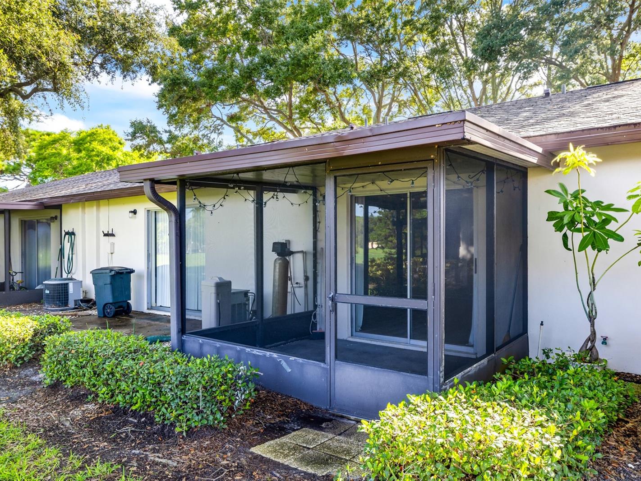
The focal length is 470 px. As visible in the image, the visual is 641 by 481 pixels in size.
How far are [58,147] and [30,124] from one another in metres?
10.6

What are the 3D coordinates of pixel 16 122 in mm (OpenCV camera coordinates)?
(-8379, -3269, 13180)

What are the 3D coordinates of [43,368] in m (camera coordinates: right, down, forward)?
(-2.86, 1.32, 4.93)

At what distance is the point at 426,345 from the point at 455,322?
30cm

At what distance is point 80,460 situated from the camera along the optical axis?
3.23m

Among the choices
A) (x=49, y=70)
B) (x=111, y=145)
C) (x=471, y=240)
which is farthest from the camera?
(x=111, y=145)

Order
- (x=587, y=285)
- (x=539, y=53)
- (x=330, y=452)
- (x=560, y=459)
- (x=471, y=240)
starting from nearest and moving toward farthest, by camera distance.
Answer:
(x=560, y=459) < (x=330, y=452) < (x=471, y=240) < (x=587, y=285) < (x=539, y=53)

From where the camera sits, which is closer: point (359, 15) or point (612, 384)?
point (612, 384)

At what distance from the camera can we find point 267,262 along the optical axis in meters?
5.85

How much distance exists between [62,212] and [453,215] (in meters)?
10.8

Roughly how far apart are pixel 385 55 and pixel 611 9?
6.27m

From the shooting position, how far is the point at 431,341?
352 cm

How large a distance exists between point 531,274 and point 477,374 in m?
1.75

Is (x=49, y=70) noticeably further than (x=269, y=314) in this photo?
Yes

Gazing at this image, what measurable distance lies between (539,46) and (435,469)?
14492mm

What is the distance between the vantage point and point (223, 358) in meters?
5.02

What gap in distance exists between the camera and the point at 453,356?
3.83 m

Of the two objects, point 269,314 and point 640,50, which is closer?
point 269,314

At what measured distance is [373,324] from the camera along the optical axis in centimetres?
422

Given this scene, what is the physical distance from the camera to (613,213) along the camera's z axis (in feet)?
15.9

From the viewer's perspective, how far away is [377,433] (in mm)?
2609

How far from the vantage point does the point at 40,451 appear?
3.37 meters

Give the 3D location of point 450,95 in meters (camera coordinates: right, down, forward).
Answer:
(4.48, -4.98, 16.28)
